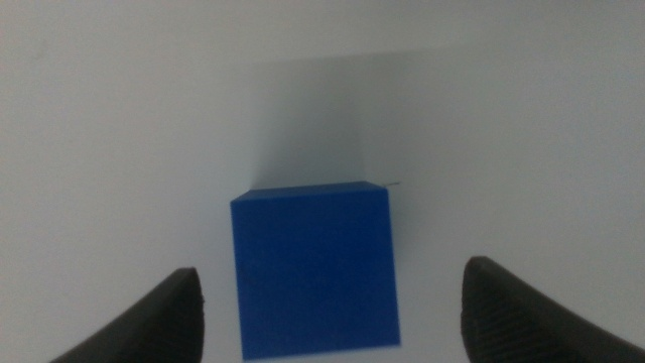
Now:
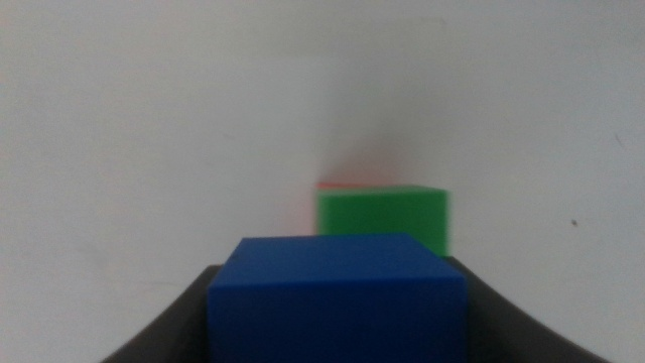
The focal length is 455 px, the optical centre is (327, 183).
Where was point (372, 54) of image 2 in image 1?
out of view
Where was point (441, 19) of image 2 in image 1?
out of view
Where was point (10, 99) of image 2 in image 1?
out of view
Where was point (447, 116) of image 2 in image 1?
out of view
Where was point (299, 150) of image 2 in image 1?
out of view
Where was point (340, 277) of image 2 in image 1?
on the gripper
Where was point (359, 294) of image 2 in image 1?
moved
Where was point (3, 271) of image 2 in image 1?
out of view
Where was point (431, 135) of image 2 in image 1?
out of view
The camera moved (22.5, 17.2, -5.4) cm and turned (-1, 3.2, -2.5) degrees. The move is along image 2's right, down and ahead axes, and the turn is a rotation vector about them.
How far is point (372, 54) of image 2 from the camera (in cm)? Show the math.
In image 1: out of view, so can't triangulate
Estimated depth ~ 27.3 cm
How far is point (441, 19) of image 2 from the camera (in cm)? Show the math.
In image 1: out of view, so can't triangulate
Estimated depth ~ 27.7 cm
